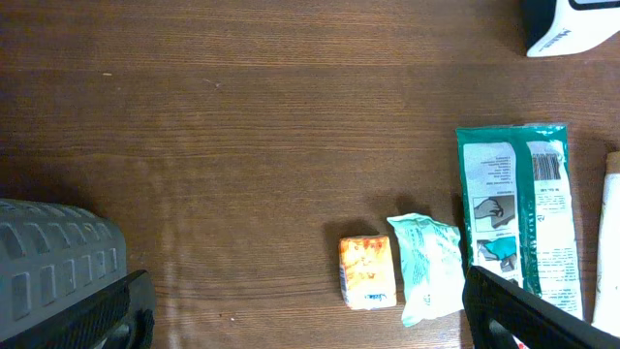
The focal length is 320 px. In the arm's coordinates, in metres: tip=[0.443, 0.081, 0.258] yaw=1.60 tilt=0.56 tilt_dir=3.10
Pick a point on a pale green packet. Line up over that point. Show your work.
Pale green packet: pixel (431, 262)
Spot straight below the gripper: (299, 227)
Gap right in the picture ~ 0.134 m
Gap up in the picture ~ -0.032 m
Picture right, in the arm's axes = (cos(yaw), sin(yaw)) = (cos(1.60), sin(1.60)) = (-0.029, 1.000)
Picture up, in the arm's axes = (-sin(yaw), cos(yaw)) = (-1.000, -0.029)
Move = gap right * picture right + gap up * picture up = 0.134 * (-0.029, 1.000) + (-0.032) * (-1.000, -0.029) = (0.028, 0.135) m
Goal = tip + move = (0.443, 0.081) + (0.028, 0.135) = (0.471, 0.216) m
Length of the move = sqrt(0.028**2 + 0.135**2) = 0.138 m
Lined up before the move (within 0.02 m)? 0.138 >= 0.02, so no
